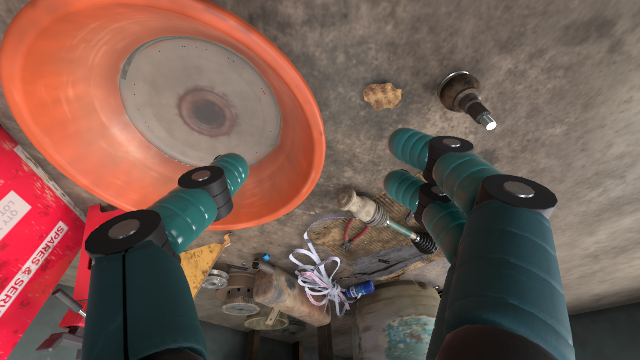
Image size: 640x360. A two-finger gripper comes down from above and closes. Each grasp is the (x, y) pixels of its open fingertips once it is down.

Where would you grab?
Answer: [[377, 112], [389, 76]]

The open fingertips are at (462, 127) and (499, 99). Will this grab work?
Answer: Yes

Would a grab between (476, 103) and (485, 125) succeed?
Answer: Yes

